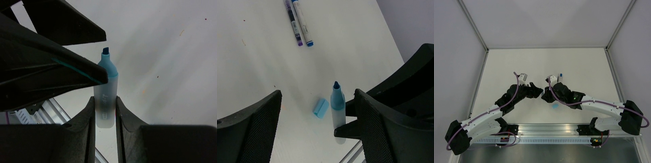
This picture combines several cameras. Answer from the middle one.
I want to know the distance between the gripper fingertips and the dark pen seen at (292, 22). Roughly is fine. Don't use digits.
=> twenty-five centimetres
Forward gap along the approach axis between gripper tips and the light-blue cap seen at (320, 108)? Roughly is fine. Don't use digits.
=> seven centimetres
